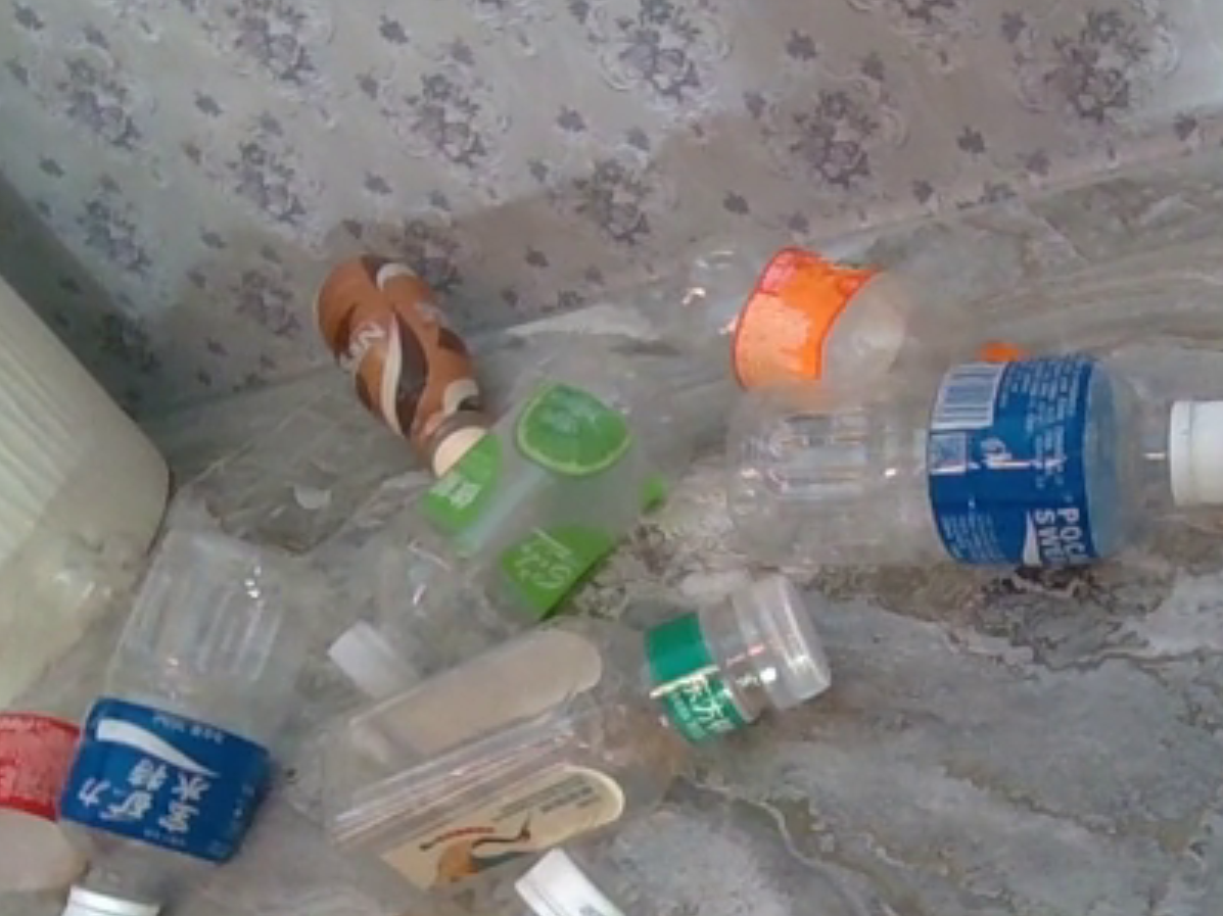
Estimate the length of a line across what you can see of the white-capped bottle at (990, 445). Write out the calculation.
Real span: about 6.0 cm
Edge pixels: (990, 363), (990, 562)
Span in the image = 562 - 363 = 199 px
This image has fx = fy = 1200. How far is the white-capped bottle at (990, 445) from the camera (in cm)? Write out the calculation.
Depth = focal length * real span / span in the image = 1200 * 6.0 / 199 = 36.2 cm
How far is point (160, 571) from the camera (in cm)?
52.3
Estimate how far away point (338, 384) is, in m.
0.66
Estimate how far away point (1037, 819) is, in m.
0.34
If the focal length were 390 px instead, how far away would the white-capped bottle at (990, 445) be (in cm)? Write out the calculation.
Depth = focal length * real span / span in the image = 390 * 6.0 / 199 = 11.8 cm
